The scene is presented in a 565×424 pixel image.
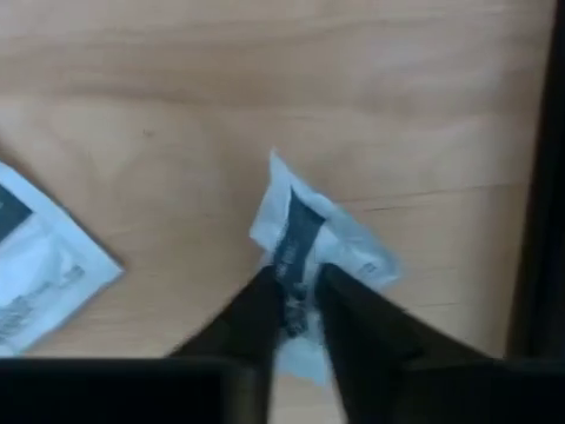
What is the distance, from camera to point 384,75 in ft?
0.306

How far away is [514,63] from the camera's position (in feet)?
0.314

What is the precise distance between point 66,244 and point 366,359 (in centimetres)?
7.6

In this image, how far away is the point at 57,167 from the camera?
0.088 metres

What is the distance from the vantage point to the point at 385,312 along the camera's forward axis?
0.075 m

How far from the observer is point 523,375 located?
3.5cm

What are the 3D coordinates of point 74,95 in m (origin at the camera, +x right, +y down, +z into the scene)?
(-0.048, -0.027, 0.084)

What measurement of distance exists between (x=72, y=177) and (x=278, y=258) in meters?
0.055

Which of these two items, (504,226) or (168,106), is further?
(504,226)

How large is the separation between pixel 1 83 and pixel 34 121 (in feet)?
0.034

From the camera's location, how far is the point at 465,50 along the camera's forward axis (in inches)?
3.68

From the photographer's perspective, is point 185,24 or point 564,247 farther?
point 564,247

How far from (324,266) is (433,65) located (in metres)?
0.057

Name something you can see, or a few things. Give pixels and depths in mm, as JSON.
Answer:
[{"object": "white packet", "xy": [319, 240], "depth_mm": 96}]

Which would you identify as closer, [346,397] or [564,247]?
[346,397]

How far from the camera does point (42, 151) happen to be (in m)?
0.087

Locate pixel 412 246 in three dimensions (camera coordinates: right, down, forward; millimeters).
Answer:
(36, 10, 107)

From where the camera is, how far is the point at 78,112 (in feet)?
0.281
